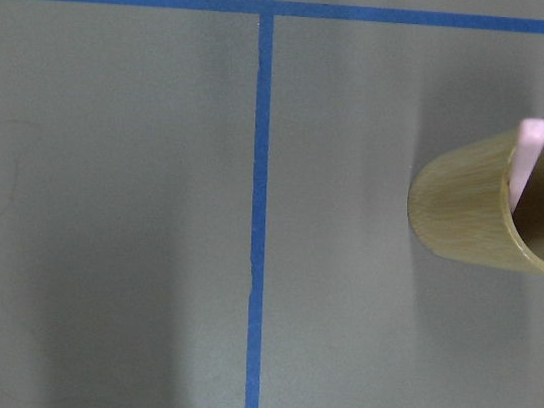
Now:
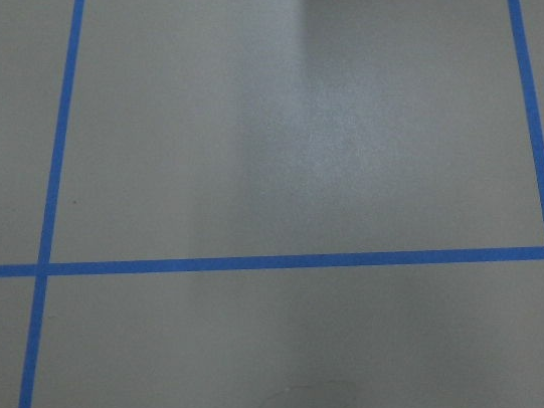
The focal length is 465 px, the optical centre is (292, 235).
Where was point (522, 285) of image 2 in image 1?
[227, 39]
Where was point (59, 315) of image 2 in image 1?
out of view
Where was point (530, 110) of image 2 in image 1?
out of view
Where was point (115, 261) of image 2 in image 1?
out of view
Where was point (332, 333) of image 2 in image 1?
[19, 72]
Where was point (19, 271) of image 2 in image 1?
out of view
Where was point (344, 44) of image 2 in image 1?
out of view
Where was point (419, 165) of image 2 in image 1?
out of view
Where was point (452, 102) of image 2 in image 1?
out of view
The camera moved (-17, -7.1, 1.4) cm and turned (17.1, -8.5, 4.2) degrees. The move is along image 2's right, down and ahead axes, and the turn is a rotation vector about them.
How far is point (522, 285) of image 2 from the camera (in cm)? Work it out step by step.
In image 1: (227, 39)
Lens distortion: small
Corrected for the turn = (227, 39) rotated by (-17.1, 8.5, -4.2) degrees = (291, 192)
Shift in x = 291 - 522 = -231 px
Pixels from centre = 291 - 292 = -1 px
Depth = (focal length * move right - pixels from centre * move ahead) / shift = (465 * (-17) - (-1) * 1.4) / (-231) = (-7905 - (-1.4)) / (-231) = -7903.6 / (-231) = 34.2 cm
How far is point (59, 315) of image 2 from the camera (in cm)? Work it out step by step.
In image 1: out of view, so can't triangulate
Depth: about 36.6 cm
